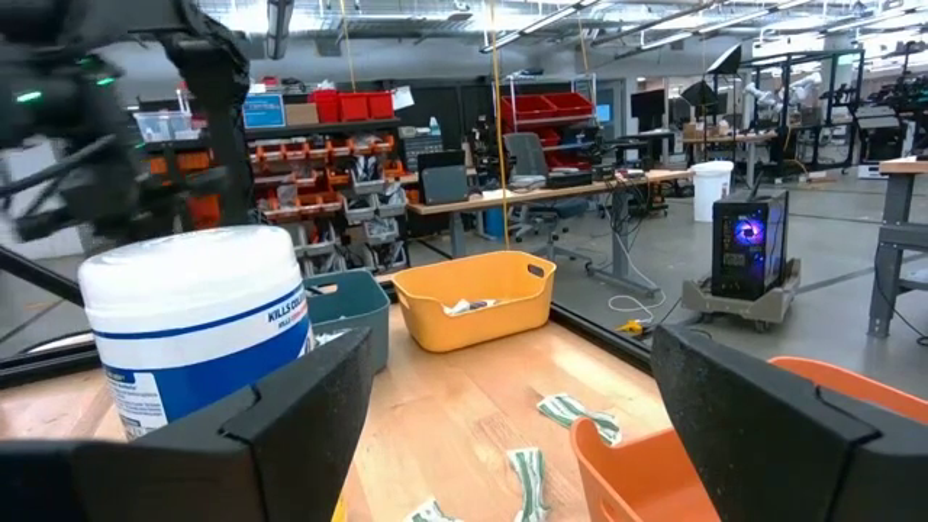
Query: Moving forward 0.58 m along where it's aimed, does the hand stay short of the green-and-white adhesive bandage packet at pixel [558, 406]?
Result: Nope.
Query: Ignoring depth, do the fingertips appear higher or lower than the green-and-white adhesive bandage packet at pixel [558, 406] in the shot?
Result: Higher.
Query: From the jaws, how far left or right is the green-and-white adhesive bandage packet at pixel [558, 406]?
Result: 0.076 m to the right.
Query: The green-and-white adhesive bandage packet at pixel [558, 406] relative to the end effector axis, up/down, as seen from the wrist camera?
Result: 0.225 m down.
